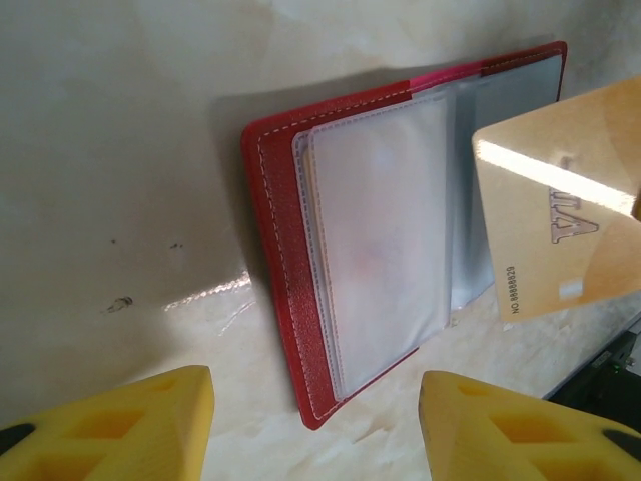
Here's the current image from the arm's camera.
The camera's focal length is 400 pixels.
> Which is nearer to the camera, would you say: the spot at pixel (106, 206) or the orange-yellow card at (561, 200)?
the spot at pixel (106, 206)
> For this image, determine the depth of the spot at pixel (22, 77). Use metres.
roughly 0.068 meters
> which one closer to camera, the spot at pixel (95, 409) or the spot at pixel (390, 24)?
the spot at pixel (95, 409)
> How far away does the spot at pixel (42, 190) sit from the point where this was shot (metres)?
roughly 0.075 meters
> Need depth of the spot at pixel (127, 113) from the camera. Use metres.
roughly 0.080 meters
> Please tell me the depth of the spot at pixel (480, 22) as seen from the camera. Use metres.
roughly 0.138 meters
